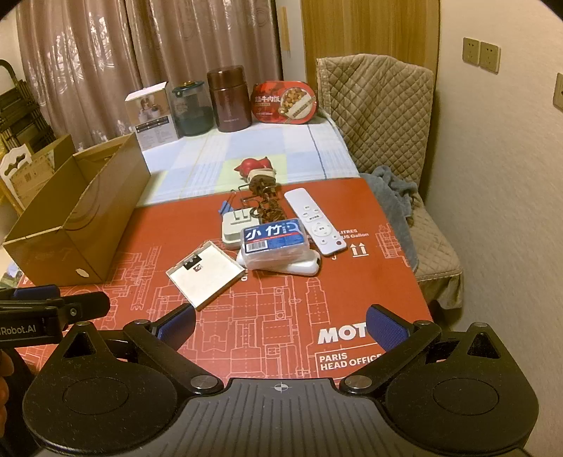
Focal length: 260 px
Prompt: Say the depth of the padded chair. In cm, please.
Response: 74.7 cm

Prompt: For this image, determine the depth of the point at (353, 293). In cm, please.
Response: 32.5 cm

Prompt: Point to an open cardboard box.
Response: (81, 218)

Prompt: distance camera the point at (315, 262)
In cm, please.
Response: 34.7 cm

